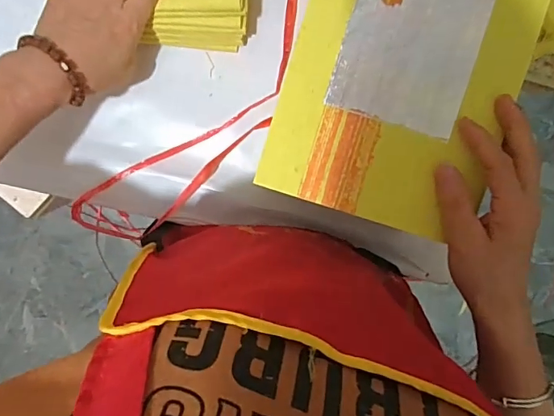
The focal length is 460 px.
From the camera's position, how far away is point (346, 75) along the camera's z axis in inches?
12.43

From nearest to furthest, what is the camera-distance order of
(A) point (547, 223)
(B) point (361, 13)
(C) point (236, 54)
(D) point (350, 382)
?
1. (D) point (350, 382)
2. (B) point (361, 13)
3. (C) point (236, 54)
4. (A) point (547, 223)

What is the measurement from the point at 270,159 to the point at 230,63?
164 millimetres

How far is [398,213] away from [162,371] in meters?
0.205

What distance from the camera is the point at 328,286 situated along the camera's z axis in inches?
10.89

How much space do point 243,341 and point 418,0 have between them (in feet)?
0.824

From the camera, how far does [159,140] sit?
17.66 inches

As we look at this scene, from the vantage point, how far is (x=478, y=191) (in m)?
0.323

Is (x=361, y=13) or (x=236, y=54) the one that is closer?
(x=361, y=13)

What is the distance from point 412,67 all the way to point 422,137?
0.159 feet

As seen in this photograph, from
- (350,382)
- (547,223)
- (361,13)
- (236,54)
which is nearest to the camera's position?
(350,382)

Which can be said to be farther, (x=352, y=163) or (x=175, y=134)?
(x=175, y=134)

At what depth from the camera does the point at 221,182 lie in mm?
452

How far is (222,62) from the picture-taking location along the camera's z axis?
440mm

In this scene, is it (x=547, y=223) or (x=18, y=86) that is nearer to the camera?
(x=18, y=86)

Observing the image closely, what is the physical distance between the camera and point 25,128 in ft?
1.100

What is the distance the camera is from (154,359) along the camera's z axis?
18.7cm

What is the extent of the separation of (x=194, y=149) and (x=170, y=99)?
2.07 inches

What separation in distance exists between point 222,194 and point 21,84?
0.194 m

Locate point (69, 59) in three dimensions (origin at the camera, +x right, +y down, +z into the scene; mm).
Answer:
(-155, -112, 349)

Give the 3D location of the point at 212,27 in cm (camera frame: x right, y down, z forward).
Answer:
(-5.5, -15.4, 39.2)

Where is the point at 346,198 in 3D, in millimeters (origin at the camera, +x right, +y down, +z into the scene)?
(48, -7, 321)

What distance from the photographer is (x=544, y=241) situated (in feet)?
4.759
